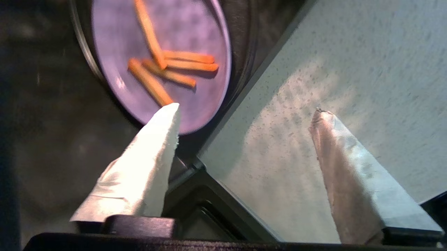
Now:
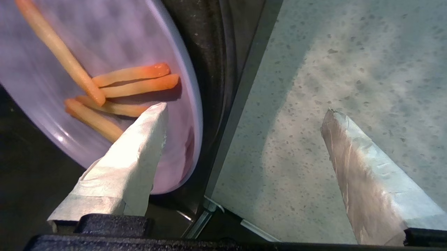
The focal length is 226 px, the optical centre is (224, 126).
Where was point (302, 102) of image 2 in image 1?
[276, 104]
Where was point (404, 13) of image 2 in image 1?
[337, 70]
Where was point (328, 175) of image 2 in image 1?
[279, 155]
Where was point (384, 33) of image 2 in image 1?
[326, 78]
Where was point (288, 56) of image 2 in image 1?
[275, 75]
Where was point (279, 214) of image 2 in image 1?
[240, 179]
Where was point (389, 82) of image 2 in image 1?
[324, 105]
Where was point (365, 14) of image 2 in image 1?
[319, 64]
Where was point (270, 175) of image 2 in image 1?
[243, 148]
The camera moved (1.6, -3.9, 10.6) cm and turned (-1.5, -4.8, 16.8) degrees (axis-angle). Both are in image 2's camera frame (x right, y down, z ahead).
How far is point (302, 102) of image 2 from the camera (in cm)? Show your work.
Match in image 1: (276, 104)
Lens distortion: small
Corrected for the turn = (276, 104) rotated by (1.5, 4.8, -16.8) degrees = (287, 80)
Disparity in y = 80 - 102 = -22 px
Pixels from centre = 80 - 126 = -46 px
Depth = (focal length * move down - pixels from centre * move ahead) / disparity = (226 * (-3.9) - (-46) * 10.6) / (-22) = (-881.4 - (-487.6)) / (-22) = -393.8 / (-22) = 17.9 cm
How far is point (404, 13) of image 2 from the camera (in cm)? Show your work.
Match in image 1: (337, 70)
Lens distortion: small
Corrected for the turn = (337, 70) rotated by (1.5, 4.8, -16.8) degrees = (339, 26)
Disparity in x = 339 - 404 = -65 px
Pixels from centre = 339 - 224 = 115 px
Depth = (focal length * move right - pixels from centre * move ahead) / disparity = (226 * 1.6 - 115 * 10.6) / (-65) = (361.6 - 1219) / (-65) = -857.4 / (-65) = 13.2 cm
